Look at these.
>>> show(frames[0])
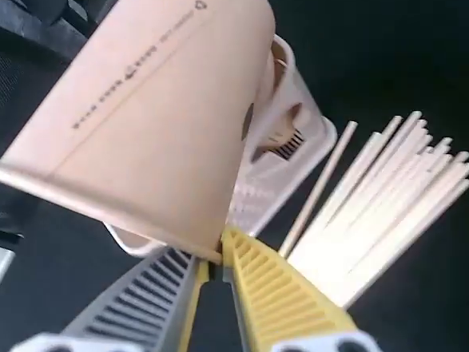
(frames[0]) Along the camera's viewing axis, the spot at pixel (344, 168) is thirteen inches out.
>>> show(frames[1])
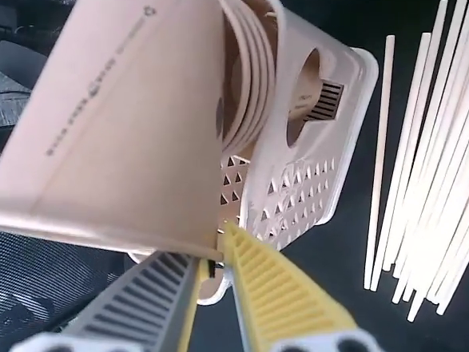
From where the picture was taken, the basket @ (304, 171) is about nine inches away.
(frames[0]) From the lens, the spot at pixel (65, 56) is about twenty-four inches away.
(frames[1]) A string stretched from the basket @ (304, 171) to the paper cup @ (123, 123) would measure six inches.
